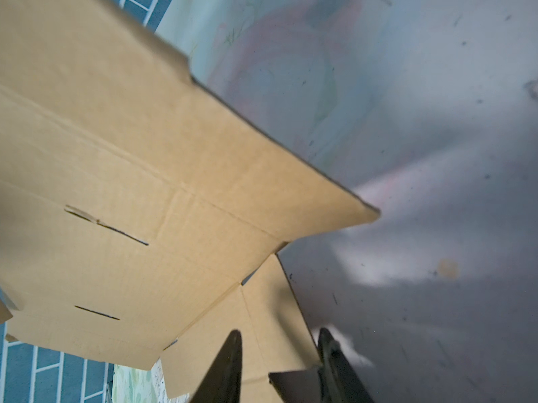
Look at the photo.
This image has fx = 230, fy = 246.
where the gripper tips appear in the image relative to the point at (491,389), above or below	Above.
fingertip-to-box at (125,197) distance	0.082 m.
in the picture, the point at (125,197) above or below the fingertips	Above.
